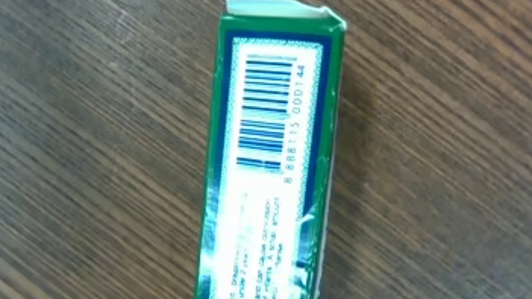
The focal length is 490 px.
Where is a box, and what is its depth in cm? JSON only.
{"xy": [281, 35], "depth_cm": 8.9}
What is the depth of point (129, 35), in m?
0.134
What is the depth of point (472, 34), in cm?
12.4
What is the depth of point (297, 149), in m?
0.090
